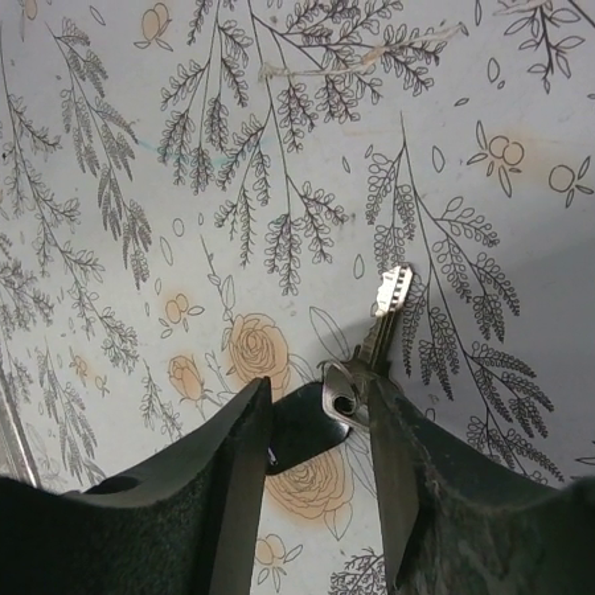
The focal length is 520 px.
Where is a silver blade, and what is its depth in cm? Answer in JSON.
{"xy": [390, 302], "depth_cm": 14.7}
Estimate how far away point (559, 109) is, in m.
0.117
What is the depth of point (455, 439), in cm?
9.7
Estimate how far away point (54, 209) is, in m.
0.227
